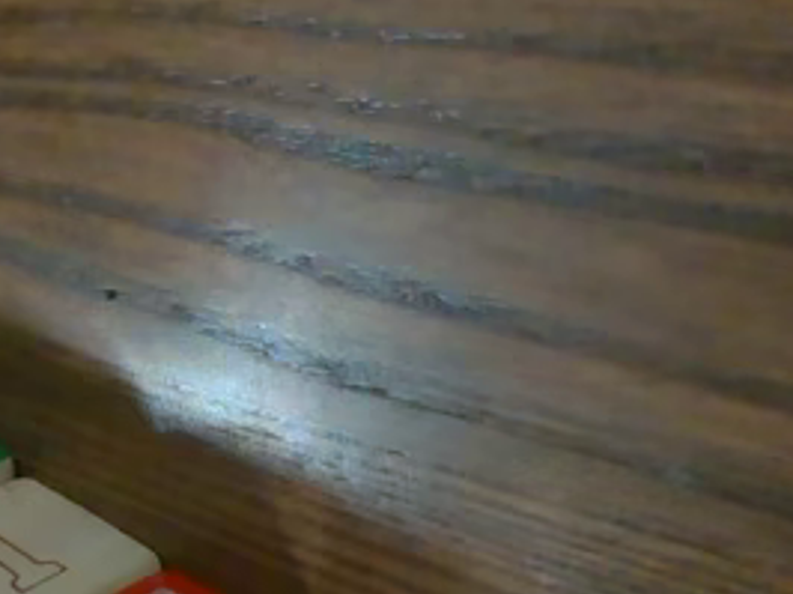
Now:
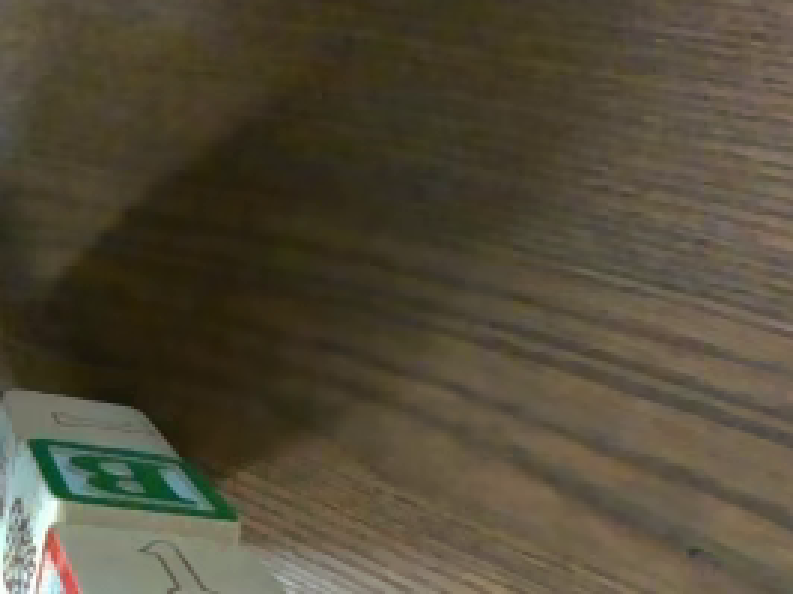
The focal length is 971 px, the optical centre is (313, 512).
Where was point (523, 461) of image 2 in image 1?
out of view
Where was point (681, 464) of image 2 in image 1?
[59, 182]
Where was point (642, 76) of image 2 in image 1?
out of view
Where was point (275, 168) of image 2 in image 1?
out of view
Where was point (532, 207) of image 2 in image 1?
out of view
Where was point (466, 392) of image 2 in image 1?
out of view
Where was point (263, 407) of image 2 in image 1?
out of view
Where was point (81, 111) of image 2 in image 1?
out of view
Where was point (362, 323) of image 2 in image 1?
out of view
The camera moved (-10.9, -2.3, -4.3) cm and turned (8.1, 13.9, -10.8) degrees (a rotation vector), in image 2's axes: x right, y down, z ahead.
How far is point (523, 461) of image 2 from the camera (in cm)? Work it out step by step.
Match in image 1: out of view, so can't triangulate
Estimated depth ≈ 16.5 cm
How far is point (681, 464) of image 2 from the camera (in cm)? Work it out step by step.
Match in image 1: (59, 182)
Lens distortion: small
Without the rotation = (59, 182) rotated by (-8.1, -13.9, 10.8) degrees = (-137, 241)
Disparity in x = -137 − 681 = -818 px
Pixels from centre = -137 − 313 = -450 px
Depth = (focal length × move right − pixels from centre × move ahead) ÷ disparity = (971 × (-10.9) − (-450) × (-4.3)) ÷ (-818) = (-10583.9 − 1935) ÷ (-818) = -12518.9 ÷ (-818) = 15.3 cm
